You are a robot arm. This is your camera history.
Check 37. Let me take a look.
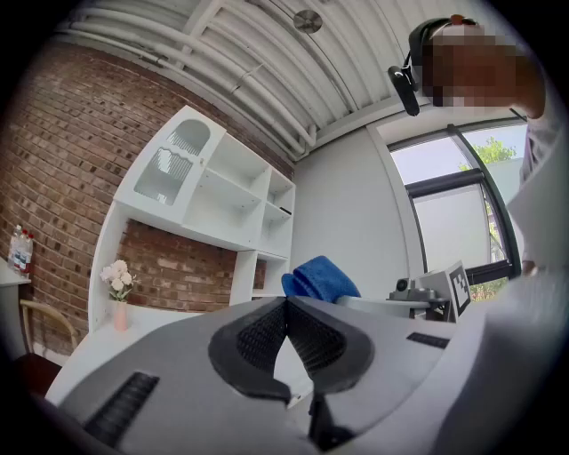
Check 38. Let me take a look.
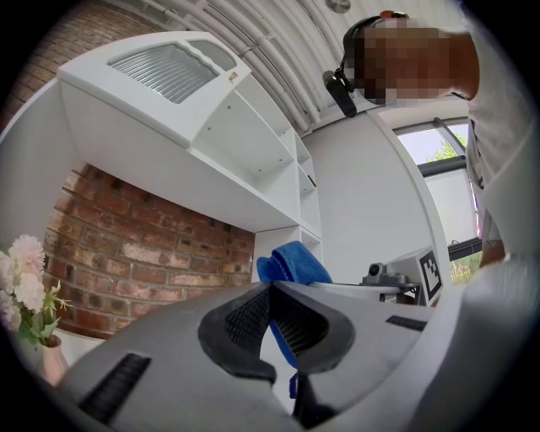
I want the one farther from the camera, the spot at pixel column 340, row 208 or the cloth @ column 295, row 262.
The spot at pixel column 340, row 208 is the more distant one.
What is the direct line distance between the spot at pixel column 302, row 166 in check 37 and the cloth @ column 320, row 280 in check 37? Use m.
approx 1.855 meters
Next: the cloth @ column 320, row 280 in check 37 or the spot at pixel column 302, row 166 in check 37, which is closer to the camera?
The cloth @ column 320, row 280 in check 37.
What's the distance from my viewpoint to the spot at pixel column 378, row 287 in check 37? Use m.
Maybe 0.780 meters.
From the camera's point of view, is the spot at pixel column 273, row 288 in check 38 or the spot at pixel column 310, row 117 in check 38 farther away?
The spot at pixel column 310, row 117 in check 38 is more distant.
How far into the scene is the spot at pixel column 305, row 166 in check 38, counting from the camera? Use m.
Around 0.903 meters.
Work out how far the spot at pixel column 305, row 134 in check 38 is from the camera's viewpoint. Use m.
Estimated at 1.323 meters.
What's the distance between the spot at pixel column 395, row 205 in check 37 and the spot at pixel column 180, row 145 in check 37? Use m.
Roughly 1.428 meters.
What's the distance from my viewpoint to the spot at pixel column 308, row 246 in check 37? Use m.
Somewhere near 1.283 meters.
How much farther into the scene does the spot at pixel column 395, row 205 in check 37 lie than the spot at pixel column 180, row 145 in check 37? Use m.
Something like 0.361 meters.
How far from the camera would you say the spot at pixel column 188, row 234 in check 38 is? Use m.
Around 0.424 meters.
